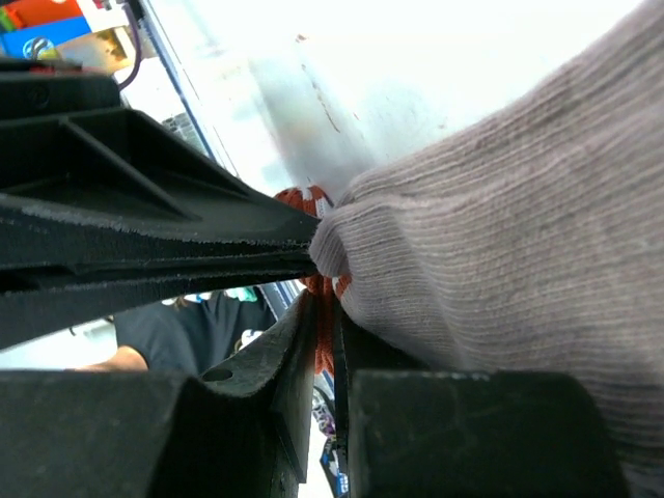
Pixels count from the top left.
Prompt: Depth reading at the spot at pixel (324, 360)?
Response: About 14.0 cm

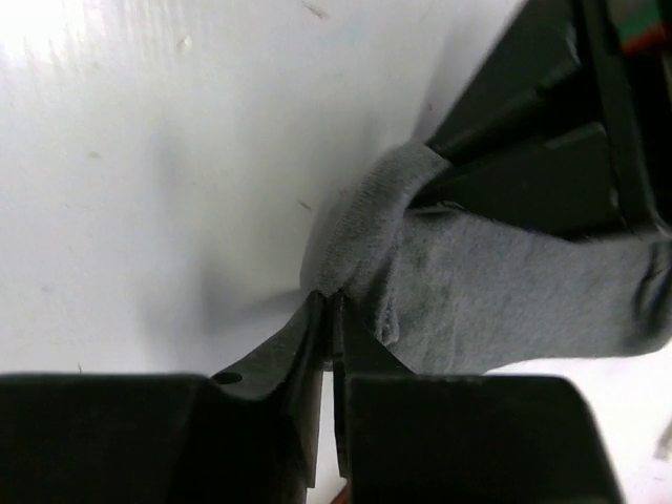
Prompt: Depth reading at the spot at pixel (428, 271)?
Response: About 16.2 cm

